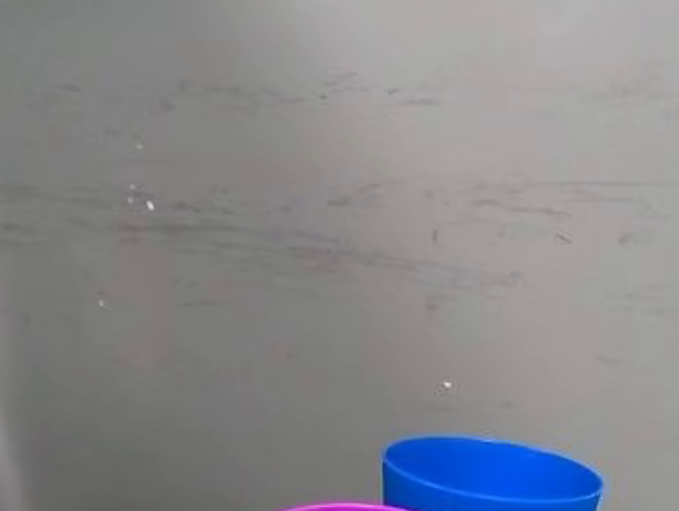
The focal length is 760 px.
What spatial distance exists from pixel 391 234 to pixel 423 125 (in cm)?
9.4

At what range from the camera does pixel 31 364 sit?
91.2 cm

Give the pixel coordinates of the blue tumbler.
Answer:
(498, 490)

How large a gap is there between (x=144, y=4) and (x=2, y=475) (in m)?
0.664

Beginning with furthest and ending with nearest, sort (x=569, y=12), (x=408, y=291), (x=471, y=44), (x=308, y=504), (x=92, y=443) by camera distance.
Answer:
(x=92, y=443), (x=308, y=504), (x=408, y=291), (x=471, y=44), (x=569, y=12)

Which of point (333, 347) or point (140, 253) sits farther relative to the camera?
point (140, 253)

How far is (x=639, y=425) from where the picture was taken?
0.584 metres

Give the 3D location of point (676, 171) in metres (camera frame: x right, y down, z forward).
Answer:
(0.232, -0.057, 0.542)

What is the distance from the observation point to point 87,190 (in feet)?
2.638

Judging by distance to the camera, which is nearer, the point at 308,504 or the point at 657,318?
the point at 657,318

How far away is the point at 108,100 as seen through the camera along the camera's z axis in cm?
76.4

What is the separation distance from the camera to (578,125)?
1.855 ft

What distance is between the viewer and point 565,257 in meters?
0.587

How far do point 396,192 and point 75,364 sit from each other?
46.6 cm

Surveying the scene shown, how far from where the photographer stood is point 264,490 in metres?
0.778

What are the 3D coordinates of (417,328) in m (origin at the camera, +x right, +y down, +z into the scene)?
(0.067, 0.064, 0.655)

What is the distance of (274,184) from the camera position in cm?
69.4

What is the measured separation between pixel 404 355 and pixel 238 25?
323 millimetres
